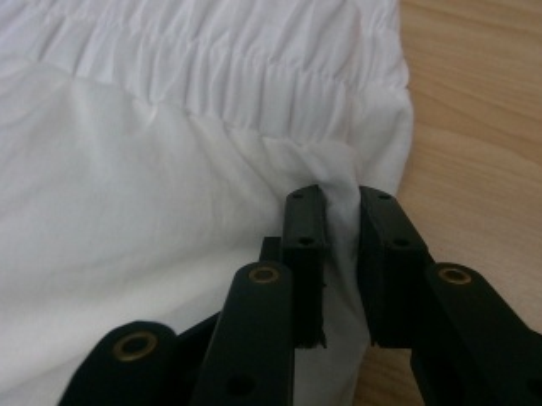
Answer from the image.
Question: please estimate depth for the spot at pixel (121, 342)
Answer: 6.2 cm.

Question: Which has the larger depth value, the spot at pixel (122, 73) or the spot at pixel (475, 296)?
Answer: The spot at pixel (122, 73).

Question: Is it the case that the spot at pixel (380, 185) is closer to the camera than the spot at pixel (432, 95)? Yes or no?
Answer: Yes.

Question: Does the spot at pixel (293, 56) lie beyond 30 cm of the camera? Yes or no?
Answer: No.

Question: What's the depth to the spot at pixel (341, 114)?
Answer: 12.3 cm.

